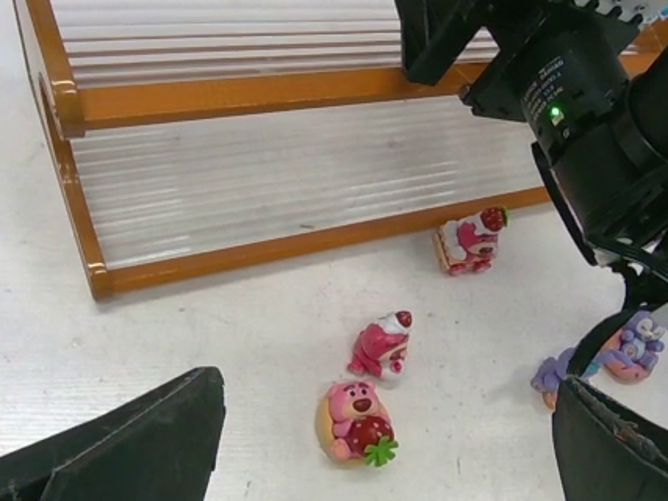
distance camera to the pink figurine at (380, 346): 44.9 centimeters
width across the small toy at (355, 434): 5.4 centimeters
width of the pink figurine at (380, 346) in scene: 3.6 centimeters
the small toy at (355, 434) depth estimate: 42.2 centimeters
